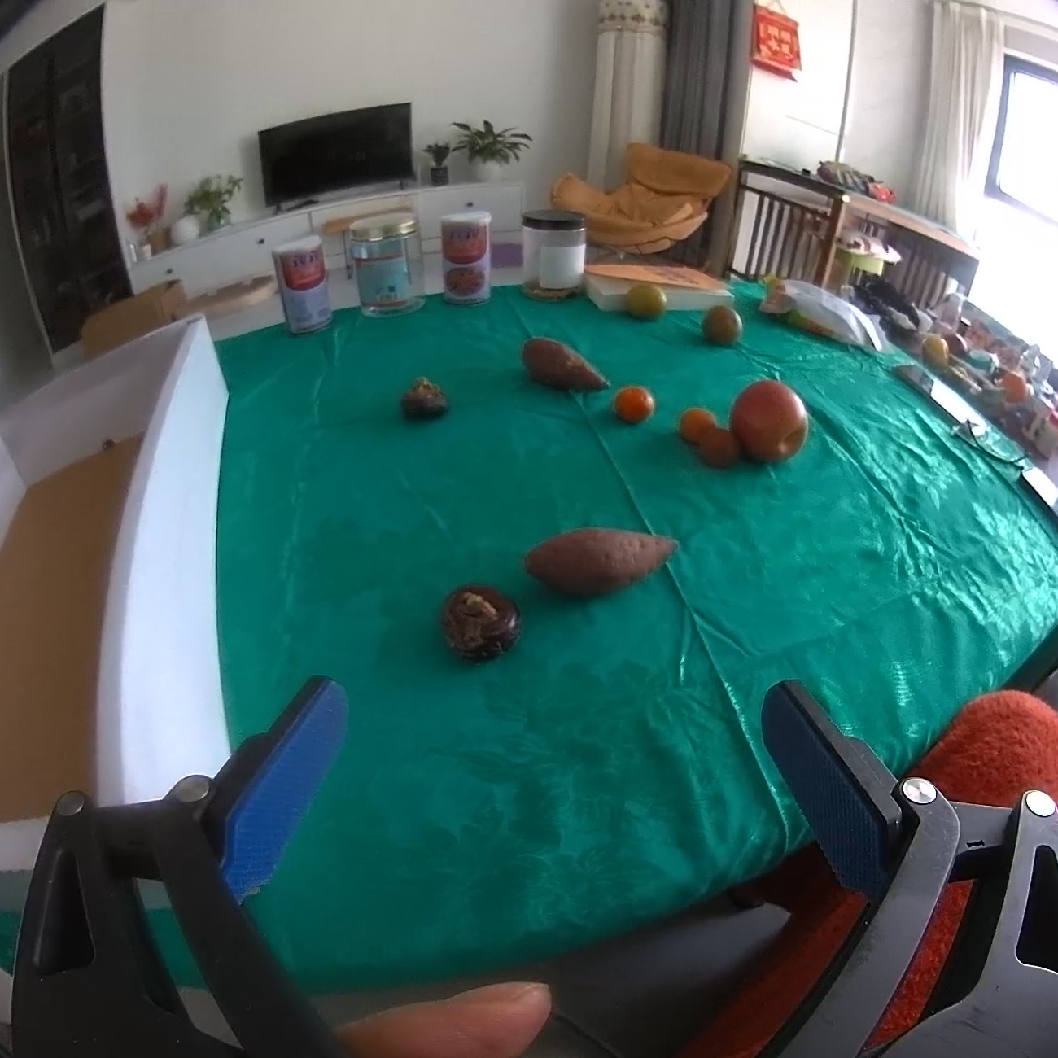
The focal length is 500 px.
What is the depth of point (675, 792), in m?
0.21
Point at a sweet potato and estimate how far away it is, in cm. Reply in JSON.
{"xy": [583, 563], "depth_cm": 27.0}
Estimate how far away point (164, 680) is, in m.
0.16
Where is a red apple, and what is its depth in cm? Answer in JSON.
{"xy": [768, 417], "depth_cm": 35.0}
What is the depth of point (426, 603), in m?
0.28
